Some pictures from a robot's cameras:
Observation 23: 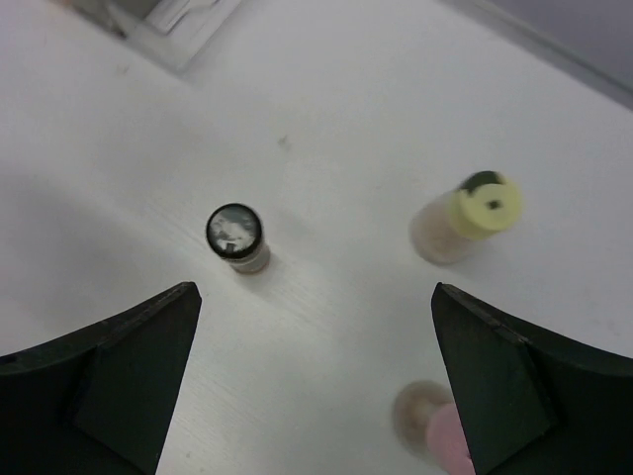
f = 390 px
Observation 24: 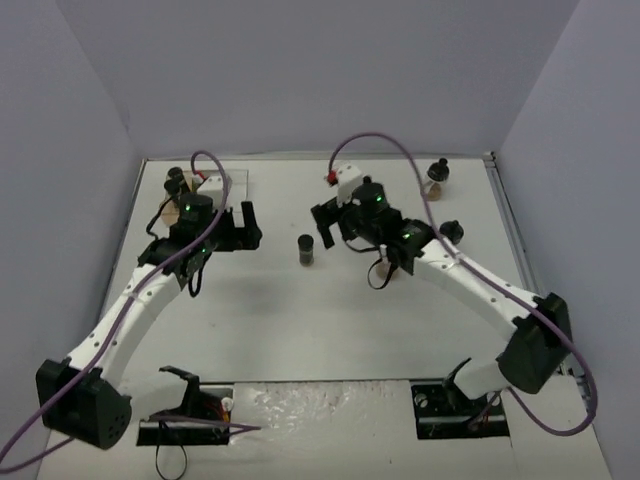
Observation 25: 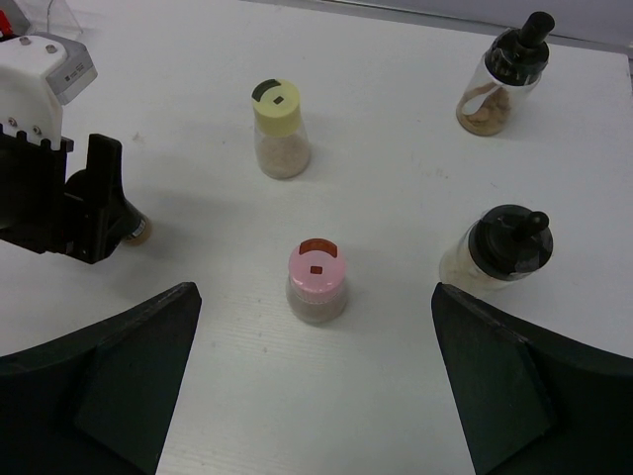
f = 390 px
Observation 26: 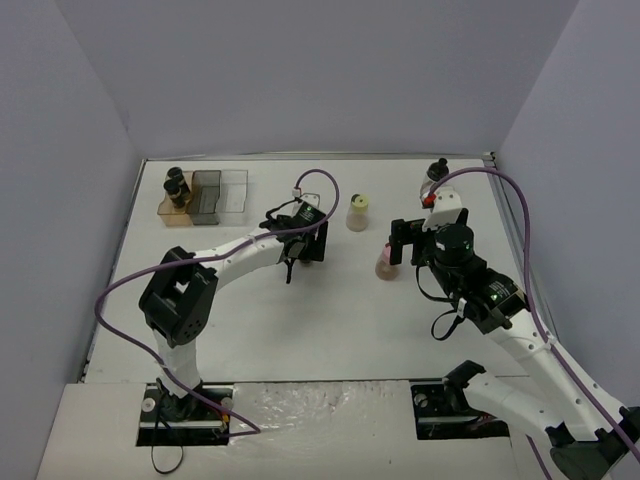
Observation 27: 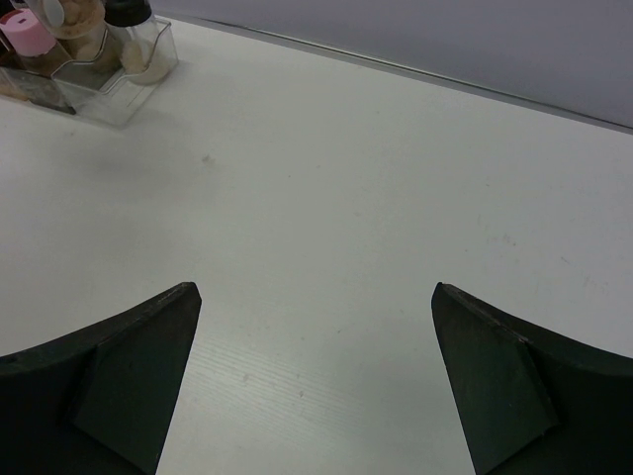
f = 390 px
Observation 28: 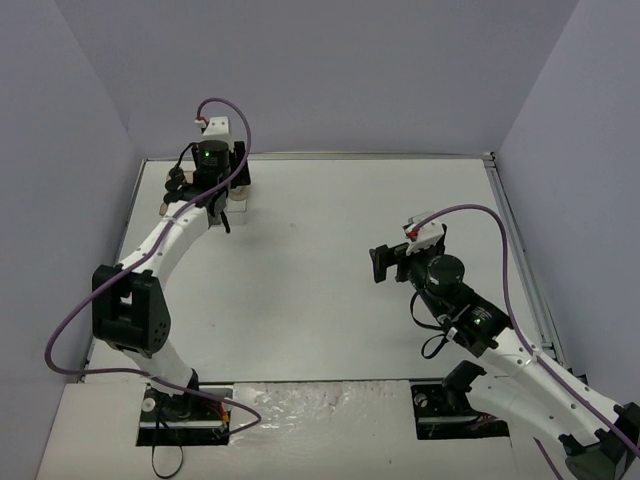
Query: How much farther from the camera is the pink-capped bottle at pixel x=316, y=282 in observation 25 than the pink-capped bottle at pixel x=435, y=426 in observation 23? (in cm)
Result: 4.4 centimetres
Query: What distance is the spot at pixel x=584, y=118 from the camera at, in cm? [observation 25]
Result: 49.2 centimetres
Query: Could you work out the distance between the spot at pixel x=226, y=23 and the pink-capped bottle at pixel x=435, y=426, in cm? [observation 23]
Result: 44.8 centimetres
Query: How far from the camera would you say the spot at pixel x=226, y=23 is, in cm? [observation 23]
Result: 43.8 centimetres
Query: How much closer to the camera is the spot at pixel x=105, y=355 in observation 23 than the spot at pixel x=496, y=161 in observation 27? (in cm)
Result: 41.5 centimetres
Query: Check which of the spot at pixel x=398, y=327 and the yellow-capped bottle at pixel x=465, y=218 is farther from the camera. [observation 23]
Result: The spot at pixel x=398, y=327
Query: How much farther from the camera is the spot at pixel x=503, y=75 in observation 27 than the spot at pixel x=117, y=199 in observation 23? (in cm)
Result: 18.8 centimetres
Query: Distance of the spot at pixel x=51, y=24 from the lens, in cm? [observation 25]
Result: 54.1 centimetres
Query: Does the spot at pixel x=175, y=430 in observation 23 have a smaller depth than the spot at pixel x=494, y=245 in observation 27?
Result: Yes
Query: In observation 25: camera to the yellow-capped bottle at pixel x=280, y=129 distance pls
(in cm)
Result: 37.8 centimetres
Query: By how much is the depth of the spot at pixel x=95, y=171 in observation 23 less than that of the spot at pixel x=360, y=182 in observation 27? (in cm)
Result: 9.0 centimetres
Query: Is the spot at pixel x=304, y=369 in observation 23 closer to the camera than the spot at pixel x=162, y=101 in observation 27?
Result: Yes
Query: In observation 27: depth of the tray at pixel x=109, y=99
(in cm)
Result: 48.6 centimetres
